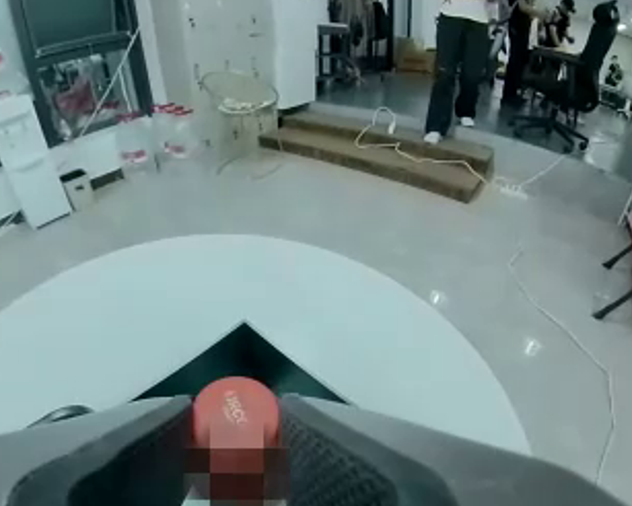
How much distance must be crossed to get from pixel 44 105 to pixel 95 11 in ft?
3.077

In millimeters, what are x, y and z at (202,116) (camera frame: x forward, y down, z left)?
(2199, -1087, 848)

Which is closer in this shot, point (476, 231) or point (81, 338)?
point (81, 338)

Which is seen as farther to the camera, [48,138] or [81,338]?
[48,138]

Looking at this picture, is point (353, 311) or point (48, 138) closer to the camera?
point (353, 311)

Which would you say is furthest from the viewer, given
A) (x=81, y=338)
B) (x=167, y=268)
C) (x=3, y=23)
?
(x=3, y=23)

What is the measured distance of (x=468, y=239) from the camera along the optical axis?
1.672m

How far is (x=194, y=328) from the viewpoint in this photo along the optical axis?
0.275 metres

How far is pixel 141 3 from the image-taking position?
1.843m

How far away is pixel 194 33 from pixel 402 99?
2.232 meters

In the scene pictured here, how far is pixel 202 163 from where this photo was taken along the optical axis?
7.706 feet

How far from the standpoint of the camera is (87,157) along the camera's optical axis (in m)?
1.947

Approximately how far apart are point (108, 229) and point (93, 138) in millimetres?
935

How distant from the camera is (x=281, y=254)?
36.0 cm

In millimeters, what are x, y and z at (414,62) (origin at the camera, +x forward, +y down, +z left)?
(5411, -3503, -1988)

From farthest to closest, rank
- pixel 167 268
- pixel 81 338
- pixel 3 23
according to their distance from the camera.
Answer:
pixel 3 23 > pixel 167 268 > pixel 81 338

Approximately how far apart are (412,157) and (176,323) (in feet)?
7.585

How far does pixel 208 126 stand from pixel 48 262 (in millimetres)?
1589

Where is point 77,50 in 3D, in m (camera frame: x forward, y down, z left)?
(1.756, -1.692, 1.834)

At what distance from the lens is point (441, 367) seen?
0.829 feet

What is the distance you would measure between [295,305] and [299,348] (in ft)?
0.163

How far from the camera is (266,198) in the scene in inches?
78.38

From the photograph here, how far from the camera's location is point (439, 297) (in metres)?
1.333
